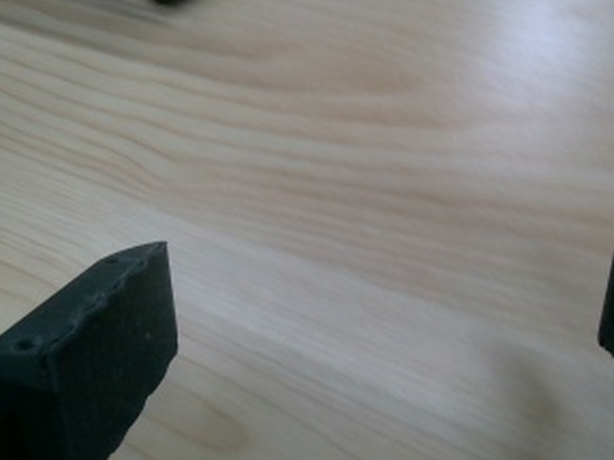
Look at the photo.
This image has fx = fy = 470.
Question: how far is the spot at pixel (377, 390) from the spot at pixel (493, 242) in real life
Roughly is fine.
Answer: 0.05 m

Question: camera to the spot at pixel (377, 390) distance pls
Roughly is fine.
Answer: 0.11 m

Question: How far from the spot at pixel (540, 264) is the spot at pixel (43, 223)? Roughly is fine.
Answer: 0.15 m

Question: From the camera, how far is the spot at pixel (257, 123)? Roughly is fine.
Answer: 0.16 m

Question: Which one is more in the foreground, the spot at pixel (493, 242) or the spot at pixel (467, 426)?
Answer: the spot at pixel (467, 426)

Question: Need depth of the spot at pixel (540, 264) from the camera. Roughly is fine.
Answer: 0.13 m

